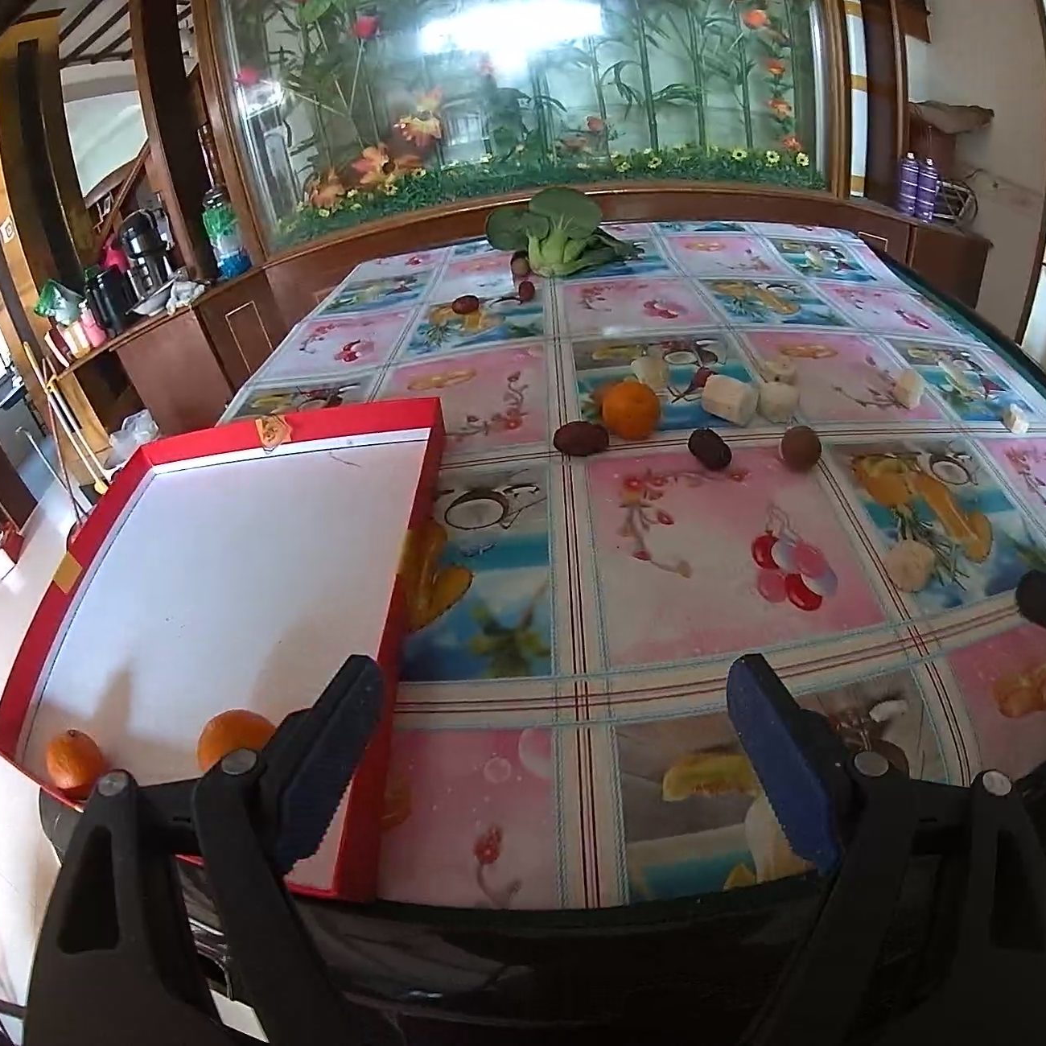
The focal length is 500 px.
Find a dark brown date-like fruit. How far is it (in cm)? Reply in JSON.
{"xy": [581, 439], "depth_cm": 26.6}
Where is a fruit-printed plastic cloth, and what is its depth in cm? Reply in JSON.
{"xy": [720, 564], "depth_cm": 21.2}
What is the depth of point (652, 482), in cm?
25.3
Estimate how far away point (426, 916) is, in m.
0.117
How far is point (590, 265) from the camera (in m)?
0.504
